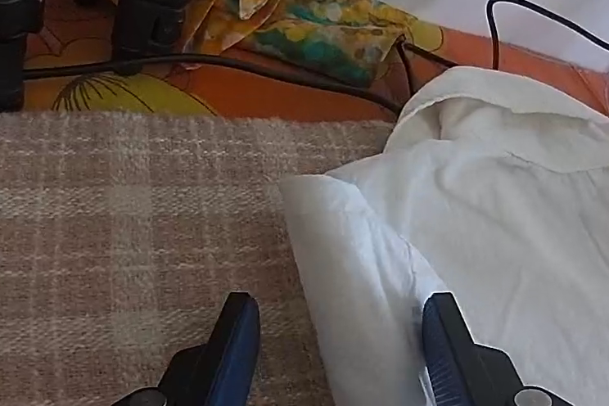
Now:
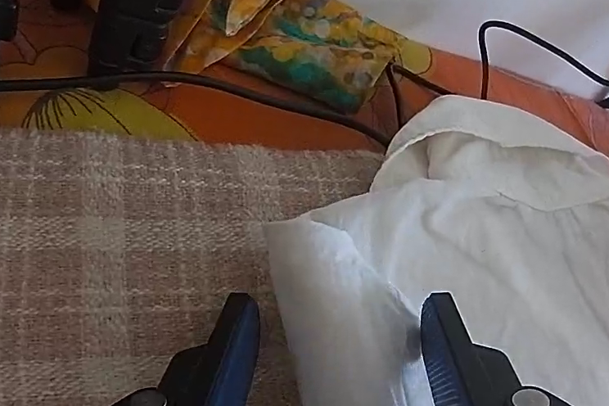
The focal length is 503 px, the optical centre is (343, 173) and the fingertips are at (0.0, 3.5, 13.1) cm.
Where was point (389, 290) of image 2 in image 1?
[403, 245]
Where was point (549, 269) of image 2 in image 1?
[565, 227]
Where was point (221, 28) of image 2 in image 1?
[235, 12]
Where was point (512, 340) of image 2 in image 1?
[528, 293]
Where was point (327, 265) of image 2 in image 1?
[339, 216]
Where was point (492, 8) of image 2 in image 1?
out of view
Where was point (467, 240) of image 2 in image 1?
[480, 198]
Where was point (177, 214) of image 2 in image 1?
[200, 181]
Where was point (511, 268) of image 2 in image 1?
[526, 225]
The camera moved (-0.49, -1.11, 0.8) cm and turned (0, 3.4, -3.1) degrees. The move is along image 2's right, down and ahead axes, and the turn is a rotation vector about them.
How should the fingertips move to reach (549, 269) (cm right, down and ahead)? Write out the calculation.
Same point in image 1: (565, 227)
Lens distortion: too large to triangulate
Depth: about 17.3 cm
Right of the camera: about 7.7 cm
Down from the camera: about 3.6 cm
Offset = (right, down, depth) - fingertips = (7.7, 3.6, 17.3) - (0.0, 3.5, 13.1) = (7.7, 0.1, 4.2) cm
Would closing now pinch that exact spot? no
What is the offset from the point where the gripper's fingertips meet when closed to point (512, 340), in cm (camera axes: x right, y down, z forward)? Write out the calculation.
Same point in image 1: (528, 293)
Lens distortion: too large to triangulate
Depth: about 14.3 cm
Right of the camera: about 5.2 cm
Down from the camera: about 5.2 cm
Offset = (right, down, depth) - fingertips = (5.2, 5.2, 14.3) - (0.0, 3.5, 13.1) = (5.2, 1.7, 1.2) cm
Would closing now pinch that exact spot? no
